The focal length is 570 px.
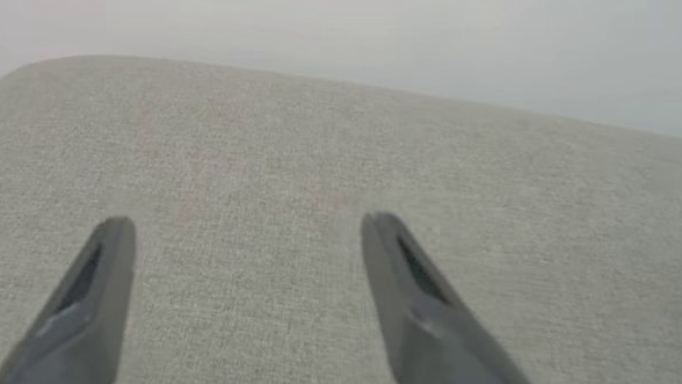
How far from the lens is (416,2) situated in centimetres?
55.4

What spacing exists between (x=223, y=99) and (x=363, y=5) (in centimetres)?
22.3

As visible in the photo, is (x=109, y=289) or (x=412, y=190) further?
(x=412, y=190)

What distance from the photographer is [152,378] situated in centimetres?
21.5

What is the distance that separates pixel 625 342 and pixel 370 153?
16.2 centimetres

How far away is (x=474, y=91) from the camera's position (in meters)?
0.610

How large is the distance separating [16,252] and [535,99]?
1.711 ft

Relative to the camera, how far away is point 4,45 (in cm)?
58.9

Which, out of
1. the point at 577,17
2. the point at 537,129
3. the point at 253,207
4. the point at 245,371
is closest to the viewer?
the point at 245,371

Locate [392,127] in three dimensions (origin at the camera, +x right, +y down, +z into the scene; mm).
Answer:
(33, -45, 389)

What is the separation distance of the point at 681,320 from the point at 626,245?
48 mm

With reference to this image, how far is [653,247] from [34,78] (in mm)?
420

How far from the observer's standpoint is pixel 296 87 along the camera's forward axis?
1.402 feet

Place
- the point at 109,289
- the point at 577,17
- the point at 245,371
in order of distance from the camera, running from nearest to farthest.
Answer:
1. the point at 109,289
2. the point at 245,371
3. the point at 577,17

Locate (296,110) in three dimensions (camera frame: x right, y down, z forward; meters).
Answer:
(-0.032, -0.057, 0.393)

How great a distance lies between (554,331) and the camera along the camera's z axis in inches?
10.42

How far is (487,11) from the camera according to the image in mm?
561

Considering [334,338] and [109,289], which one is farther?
[334,338]

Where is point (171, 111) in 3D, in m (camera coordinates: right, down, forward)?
(-0.116, -0.055, 0.371)

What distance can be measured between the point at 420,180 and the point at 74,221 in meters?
0.193

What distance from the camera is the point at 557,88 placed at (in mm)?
612

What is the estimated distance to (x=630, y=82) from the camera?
0.610 metres

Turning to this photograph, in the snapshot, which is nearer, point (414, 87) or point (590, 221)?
point (590, 221)
